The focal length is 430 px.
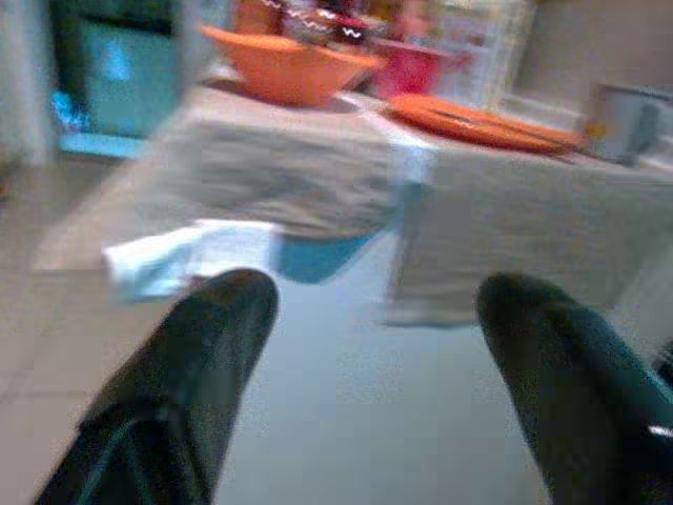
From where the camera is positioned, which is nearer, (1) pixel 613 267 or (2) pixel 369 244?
(2) pixel 369 244

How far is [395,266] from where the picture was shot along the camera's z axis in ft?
1.460

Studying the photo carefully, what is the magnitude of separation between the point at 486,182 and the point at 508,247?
8.6cm

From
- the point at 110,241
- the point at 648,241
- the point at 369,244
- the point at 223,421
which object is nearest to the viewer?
the point at 223,421

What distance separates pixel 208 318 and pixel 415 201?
1.136 ft

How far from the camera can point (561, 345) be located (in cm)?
7.1

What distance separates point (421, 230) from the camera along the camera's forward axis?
1.376 ft

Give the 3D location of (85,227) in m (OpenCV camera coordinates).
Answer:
(-0.189, -0.017, 0.315)

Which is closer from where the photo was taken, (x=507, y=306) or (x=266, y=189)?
(x=507, y=306)

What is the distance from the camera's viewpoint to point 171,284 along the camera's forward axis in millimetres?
342

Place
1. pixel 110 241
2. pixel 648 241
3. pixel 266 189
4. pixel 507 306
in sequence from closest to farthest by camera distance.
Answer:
pixel 507 306 < pixel 110 241 < pixel 266 189 < pixel 648 241

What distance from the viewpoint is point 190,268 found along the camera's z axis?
346 mm

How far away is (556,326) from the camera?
0.242ft

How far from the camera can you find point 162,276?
0.335 metres

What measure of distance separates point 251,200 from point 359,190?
0.097 meters

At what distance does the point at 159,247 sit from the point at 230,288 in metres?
0.270

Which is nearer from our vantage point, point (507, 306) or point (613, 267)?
point (507, 306)

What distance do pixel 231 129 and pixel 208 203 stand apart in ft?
0.203

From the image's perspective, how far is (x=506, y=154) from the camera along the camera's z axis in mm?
418

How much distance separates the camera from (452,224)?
42.6cm

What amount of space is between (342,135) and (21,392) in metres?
0.933

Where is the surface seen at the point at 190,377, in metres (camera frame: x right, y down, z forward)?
(-0.021, 0.018, 0.060)

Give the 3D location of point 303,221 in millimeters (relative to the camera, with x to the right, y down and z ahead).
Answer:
(-34, -27, 384)
